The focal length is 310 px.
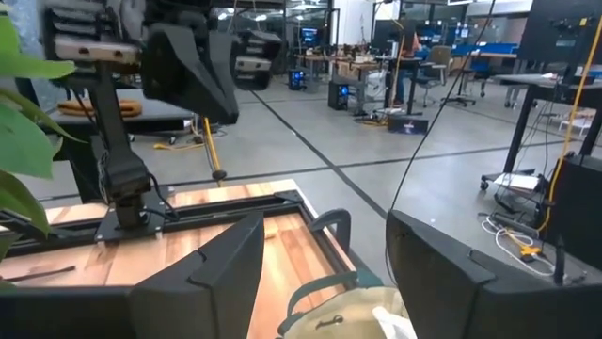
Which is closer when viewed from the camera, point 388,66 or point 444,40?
point 388,66

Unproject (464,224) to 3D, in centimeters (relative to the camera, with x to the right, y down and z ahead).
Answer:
(122.0, 39.1, 222.5)

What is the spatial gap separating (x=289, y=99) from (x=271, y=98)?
15.17 inches

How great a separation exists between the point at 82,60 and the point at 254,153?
10.813ft

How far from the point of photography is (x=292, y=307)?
334 mm

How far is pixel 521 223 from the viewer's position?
2.17 meters

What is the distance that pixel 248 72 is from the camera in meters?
0.30

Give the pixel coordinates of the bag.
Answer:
(370, 311)

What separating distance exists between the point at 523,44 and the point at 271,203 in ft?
8.59

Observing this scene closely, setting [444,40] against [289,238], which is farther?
[444,40]

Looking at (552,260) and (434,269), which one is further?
(552,260)

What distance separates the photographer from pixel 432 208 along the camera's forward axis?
7.993ft

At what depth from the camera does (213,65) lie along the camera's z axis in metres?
0.23

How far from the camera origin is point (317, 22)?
606.9 centimetres

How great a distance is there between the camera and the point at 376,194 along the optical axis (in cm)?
264.6

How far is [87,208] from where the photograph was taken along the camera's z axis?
0.72m

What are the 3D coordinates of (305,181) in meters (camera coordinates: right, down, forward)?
(0.066, 0.093, 2.871)

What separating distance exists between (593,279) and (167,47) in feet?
7.92
